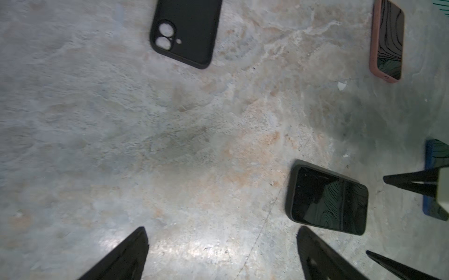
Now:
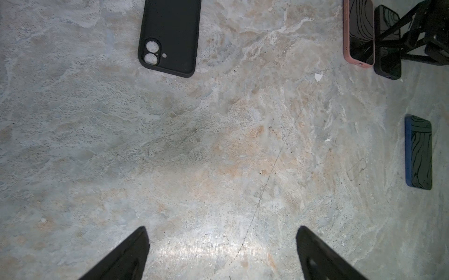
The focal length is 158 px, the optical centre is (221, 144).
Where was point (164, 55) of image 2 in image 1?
[178, 41]
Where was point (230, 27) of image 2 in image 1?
[254, 20]
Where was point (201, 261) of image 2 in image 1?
[197, 279]
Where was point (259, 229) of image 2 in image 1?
[265, 248]
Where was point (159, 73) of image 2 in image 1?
[171, 60]
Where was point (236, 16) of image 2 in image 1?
[260, 9]
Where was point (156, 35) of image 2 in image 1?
[171, 17]
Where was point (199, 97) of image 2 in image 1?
[213, 93]
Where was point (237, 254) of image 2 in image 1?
[238, 274]
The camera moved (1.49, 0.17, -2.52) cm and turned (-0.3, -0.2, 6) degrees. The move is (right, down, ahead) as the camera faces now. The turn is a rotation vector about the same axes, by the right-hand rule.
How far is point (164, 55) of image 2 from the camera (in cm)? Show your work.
Match in image 1: (178, 41)
Lens distortion: small, but non-square pixels can throw off triangulation
Depth ≈ 21.9 cm
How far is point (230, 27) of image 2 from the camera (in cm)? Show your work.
Match in image 1: (254, 20)
Lens distortion: small, but non-square pixels can throw off triangulation
Depth ≈ 25.5 cm
